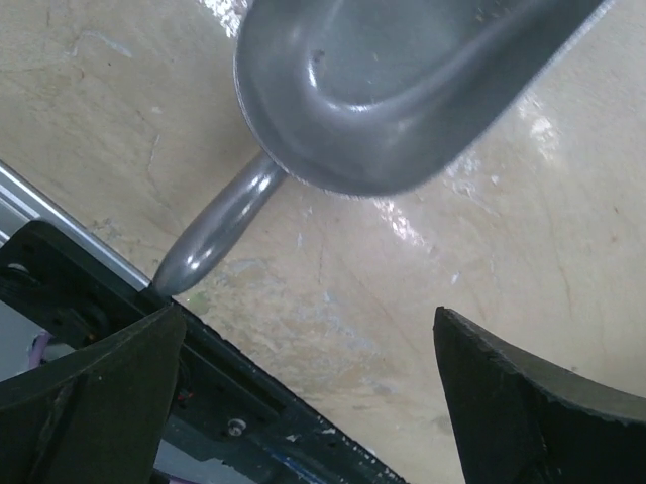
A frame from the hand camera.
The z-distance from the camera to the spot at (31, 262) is 24.7 cm.
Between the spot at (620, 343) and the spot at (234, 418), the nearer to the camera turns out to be the spot at (620, 343).
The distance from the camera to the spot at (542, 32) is 13.9 cm.
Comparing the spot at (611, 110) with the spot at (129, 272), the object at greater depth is the spot at (129, 272).
